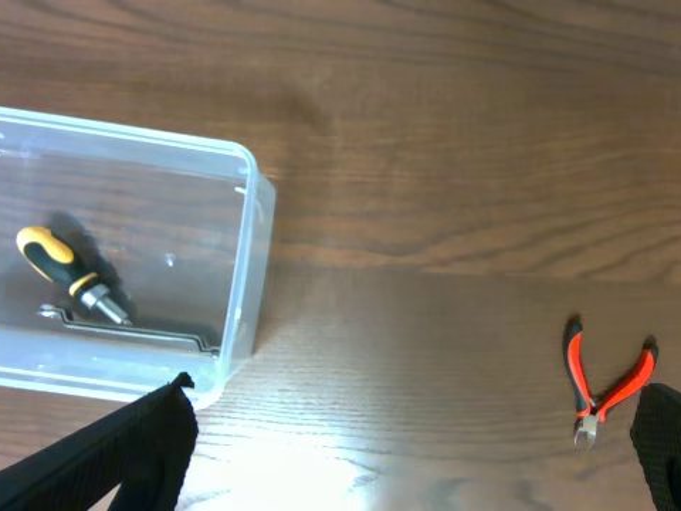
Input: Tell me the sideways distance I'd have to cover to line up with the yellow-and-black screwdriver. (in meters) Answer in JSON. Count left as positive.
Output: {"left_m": 0.293}
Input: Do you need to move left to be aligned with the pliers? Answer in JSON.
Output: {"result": false}
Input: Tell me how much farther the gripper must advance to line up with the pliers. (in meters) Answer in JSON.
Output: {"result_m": 0.241}
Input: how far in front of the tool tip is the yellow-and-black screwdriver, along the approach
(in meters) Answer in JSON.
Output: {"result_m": 0.265}
